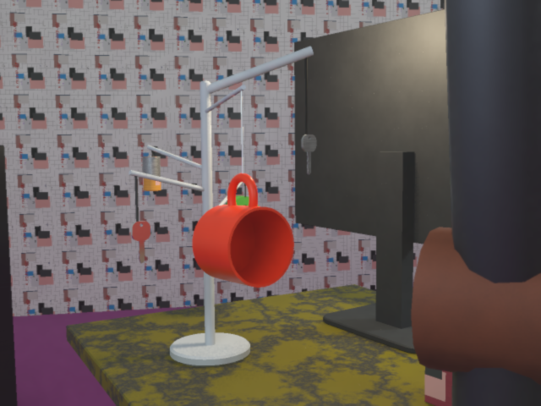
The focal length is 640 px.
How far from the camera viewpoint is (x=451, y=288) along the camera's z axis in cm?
36.3

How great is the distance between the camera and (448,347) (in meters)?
0.367

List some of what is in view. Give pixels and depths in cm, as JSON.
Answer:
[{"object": "key", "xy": [308, 147], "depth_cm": 87.3}]

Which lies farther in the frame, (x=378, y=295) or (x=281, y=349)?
(x=378, y=295)

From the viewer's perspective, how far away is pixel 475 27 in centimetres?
32.5

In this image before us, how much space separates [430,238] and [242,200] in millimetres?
654

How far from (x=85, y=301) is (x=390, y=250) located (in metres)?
3.285

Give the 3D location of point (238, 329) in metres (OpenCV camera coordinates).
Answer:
(-0.051, 0.201, 1.016)

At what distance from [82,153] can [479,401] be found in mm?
3730

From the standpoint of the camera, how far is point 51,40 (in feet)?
12.348

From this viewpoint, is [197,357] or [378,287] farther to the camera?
[378,287]

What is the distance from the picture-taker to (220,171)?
4020 mm

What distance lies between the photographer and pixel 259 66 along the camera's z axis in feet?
2.818

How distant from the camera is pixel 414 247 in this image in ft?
14.146

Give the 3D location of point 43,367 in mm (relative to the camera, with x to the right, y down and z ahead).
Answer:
(-1063, 770, 2985)

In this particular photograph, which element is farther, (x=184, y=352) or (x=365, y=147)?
(x=365, y=147)

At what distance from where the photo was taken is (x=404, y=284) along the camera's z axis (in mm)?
973

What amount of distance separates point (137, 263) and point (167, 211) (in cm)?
37.8
